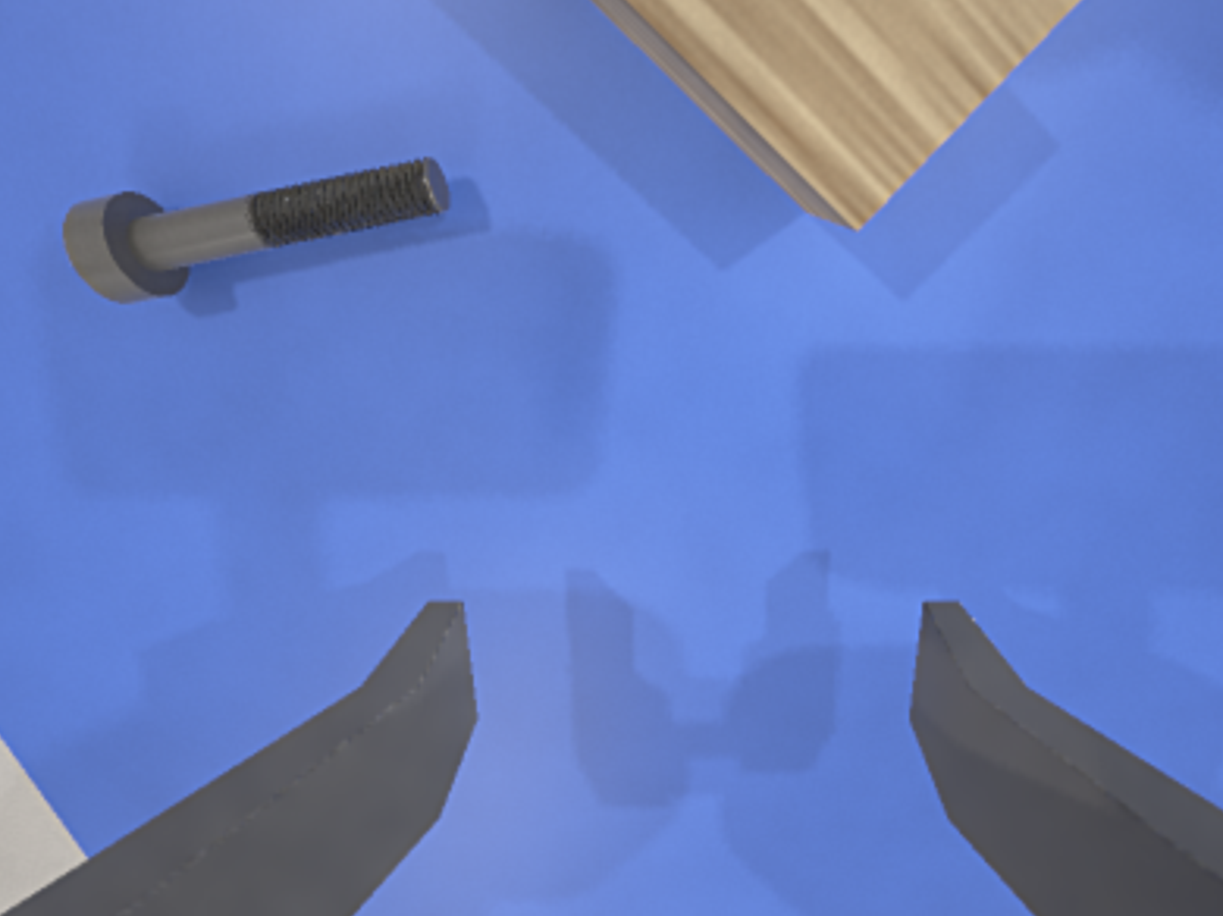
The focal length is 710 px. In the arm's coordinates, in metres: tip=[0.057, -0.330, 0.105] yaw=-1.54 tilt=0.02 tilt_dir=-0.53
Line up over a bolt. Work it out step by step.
Bolt: at (152, 246)
Where the gripper would land: (691, 550)
Gap right in the image ≈ -0.075 m
Gap up in the image ≈ 0.055 m
Image right, in the arm's axes = (cos(yaw), sin(yaw)) = (cos(-1.54), sin(-1.54)) = (0.031, -1.000)
Image up, in the arm's axes = (-sin(yaw), cos(yaw)) = (1.000, 0.031)
Move = gap right × image right + gap up × image up = -0.075 × (0.031, -1.000) + 0.055 × (1.000, 0.031) = (0.053, 0.077) m
New position = tip + move = (0.057, -0.330) + (0.053, 0.077) = (0.110, -0.253) m
Length of the move = √(0.053² + 0.077²) = 0.093 m
Lined up already (within 0.02 m)? 0.093 ≥ 0.02, so no
